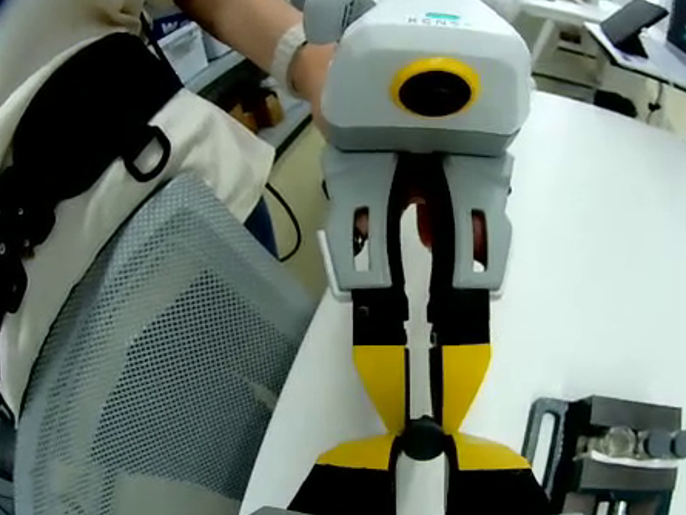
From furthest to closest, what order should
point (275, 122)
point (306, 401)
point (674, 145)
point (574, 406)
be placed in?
point (275, 122) > point (674, 145) > point (306, 401) > point (574, 406)

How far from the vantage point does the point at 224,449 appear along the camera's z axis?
235 millimetres

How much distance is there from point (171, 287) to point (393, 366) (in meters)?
0.174

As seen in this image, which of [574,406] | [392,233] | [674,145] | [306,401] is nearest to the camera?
[392,233]

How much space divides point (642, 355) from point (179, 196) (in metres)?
0.378

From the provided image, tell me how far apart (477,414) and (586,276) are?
0.162 metres

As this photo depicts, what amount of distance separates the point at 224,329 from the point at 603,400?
0.901 ft

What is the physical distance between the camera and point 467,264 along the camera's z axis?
123 mm

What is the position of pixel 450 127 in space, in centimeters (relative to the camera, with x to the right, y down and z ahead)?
(3.8, -4.9, 10.9)

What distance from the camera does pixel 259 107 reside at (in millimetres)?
1623

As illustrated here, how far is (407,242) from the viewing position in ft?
0.983

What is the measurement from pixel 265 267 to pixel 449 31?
214 mm

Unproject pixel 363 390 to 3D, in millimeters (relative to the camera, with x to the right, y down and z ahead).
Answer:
(12, 98, 228)

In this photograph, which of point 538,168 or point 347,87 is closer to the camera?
point 347,87

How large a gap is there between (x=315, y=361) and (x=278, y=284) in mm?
69

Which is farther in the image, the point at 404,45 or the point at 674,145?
the point at 674,145

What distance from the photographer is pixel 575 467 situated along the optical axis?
128 mm

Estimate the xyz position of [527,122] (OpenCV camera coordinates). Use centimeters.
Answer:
(25.4, -20.2, 38.7)

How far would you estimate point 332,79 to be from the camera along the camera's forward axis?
98mm

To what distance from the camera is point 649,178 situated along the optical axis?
0.283m

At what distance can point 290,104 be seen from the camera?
1.783 m

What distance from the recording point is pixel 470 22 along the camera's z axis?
3.01 inches

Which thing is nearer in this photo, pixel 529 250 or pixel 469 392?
pixel 469 392
